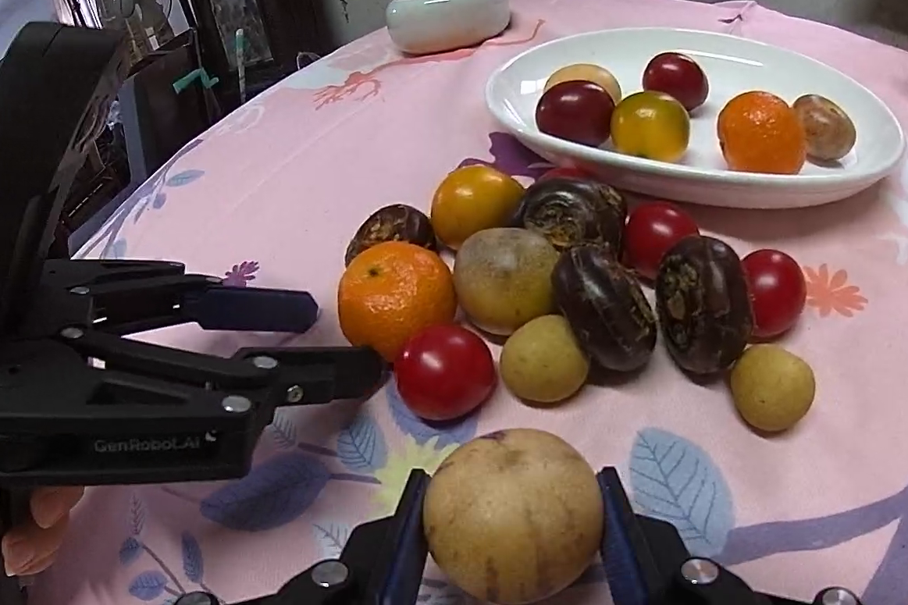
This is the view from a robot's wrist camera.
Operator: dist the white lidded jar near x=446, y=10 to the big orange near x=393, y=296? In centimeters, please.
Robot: Roughly 41.1 centimeters in a straight line.
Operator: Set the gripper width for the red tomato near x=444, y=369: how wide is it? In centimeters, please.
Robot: roughly 3.2 centimeters
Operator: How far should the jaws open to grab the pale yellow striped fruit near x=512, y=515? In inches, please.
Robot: It measures about 1.5 inches.
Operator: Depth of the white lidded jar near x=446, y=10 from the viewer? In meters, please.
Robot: Roughly 0.393 meters.
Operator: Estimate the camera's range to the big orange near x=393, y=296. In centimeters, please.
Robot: Roughly 15.9 centimeters from the viewpoint.
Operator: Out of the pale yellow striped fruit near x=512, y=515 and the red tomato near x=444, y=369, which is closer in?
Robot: The pale yellow striped fruit is closest.
